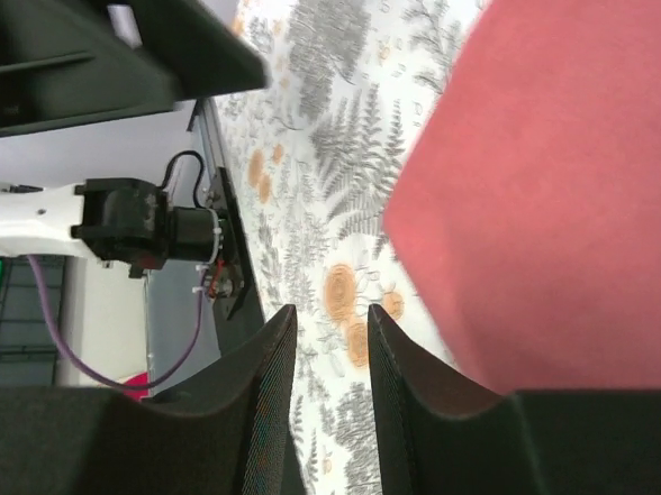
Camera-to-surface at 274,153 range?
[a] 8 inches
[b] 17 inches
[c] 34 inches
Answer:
b
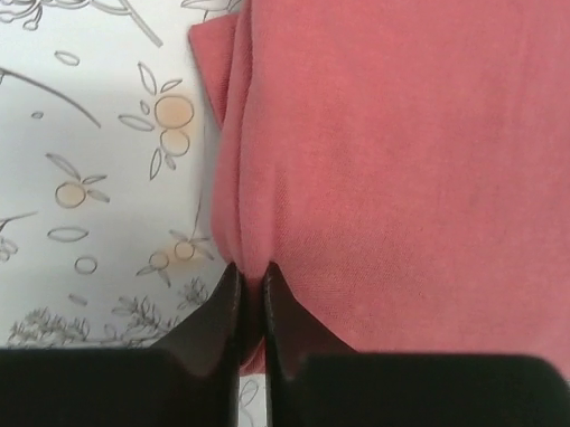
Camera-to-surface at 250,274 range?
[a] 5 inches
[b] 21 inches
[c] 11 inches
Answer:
a
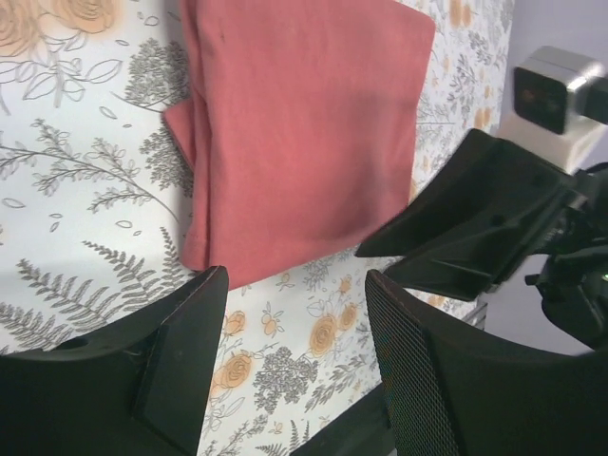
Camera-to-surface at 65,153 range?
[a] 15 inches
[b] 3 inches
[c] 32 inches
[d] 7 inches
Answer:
d
